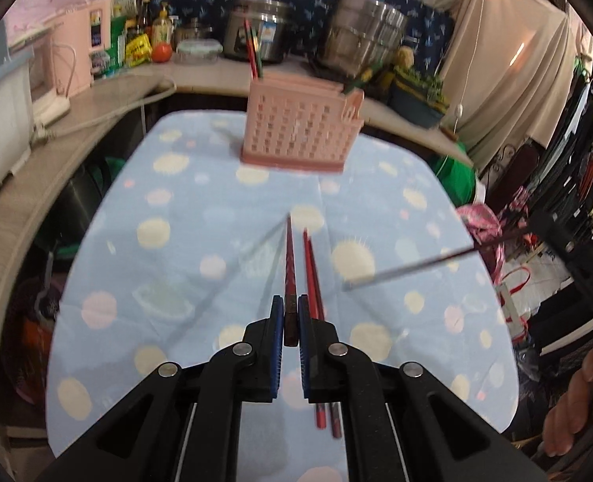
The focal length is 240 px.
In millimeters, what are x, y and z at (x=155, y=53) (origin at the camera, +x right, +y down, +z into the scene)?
(-469, -632, 528)

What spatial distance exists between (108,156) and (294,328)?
753mm

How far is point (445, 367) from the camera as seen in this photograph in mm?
246

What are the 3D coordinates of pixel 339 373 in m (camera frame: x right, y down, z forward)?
(0.014, 0.043, 0.070)

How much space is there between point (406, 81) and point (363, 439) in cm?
89.4

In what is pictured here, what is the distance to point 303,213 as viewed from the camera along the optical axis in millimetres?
344

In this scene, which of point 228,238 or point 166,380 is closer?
point 166,380

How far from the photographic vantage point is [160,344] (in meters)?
0.20

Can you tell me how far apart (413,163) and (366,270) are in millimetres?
409

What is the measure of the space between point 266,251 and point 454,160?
97.6 centimetres

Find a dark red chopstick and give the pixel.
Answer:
(290, 267)

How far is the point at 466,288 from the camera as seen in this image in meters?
0.34

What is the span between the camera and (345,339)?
0.814 ft

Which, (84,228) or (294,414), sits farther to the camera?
(84,228)

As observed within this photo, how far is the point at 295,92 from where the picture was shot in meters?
0.29

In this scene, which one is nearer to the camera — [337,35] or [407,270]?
[407,270]

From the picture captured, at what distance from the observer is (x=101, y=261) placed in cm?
22.1

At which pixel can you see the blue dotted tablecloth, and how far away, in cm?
[195,204], 30.8 cm

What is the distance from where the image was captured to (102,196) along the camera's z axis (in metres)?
0.49
